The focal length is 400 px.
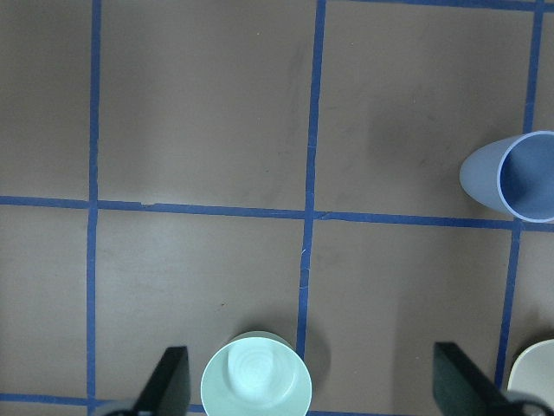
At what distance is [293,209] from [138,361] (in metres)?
0.257

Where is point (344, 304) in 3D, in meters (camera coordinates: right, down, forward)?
(0.075, 0.111, 0.465)

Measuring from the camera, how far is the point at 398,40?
43.5cm

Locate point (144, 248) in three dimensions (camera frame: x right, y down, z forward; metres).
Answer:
(-0.154, 0.046, 0.461)

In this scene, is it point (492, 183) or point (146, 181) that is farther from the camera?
point (146, 181)

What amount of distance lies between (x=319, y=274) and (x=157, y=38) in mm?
316

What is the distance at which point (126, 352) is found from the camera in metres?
0.474

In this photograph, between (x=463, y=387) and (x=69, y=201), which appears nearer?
(x=463, y=387)

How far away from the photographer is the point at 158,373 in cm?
12.4

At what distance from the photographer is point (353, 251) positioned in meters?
0.459

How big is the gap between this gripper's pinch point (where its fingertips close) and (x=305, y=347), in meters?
0.329

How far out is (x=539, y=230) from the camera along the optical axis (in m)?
0.456

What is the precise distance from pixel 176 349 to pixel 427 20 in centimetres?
43.2

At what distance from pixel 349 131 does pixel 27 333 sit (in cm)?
44.2

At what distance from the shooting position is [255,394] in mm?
474

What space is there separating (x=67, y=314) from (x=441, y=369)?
17.91 inches

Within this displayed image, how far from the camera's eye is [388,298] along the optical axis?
464mm

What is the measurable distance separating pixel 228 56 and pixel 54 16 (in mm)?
195

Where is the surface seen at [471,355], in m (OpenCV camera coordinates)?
(0.225, 0.173, 0.470)

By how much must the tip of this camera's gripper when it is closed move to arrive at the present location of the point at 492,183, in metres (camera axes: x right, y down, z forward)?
(0.181, -0.080, 0.204)

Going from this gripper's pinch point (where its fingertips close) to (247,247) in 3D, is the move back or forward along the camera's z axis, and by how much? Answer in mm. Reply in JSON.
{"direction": "forward", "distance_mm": 299}

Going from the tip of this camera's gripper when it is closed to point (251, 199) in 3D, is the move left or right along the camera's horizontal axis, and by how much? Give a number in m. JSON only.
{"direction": "left", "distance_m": 0.043}

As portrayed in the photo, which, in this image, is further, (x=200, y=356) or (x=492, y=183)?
(x=200, y=356)

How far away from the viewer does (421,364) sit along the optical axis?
472 millimetres

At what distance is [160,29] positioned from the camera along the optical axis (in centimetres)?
43.6

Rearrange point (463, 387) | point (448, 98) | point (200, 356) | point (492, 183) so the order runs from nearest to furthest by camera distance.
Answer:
point (463, 387) → point (492, 183) → point (448, 98) → point (200, 356)

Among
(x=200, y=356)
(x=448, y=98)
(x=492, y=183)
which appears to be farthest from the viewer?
(x=200, y=356)
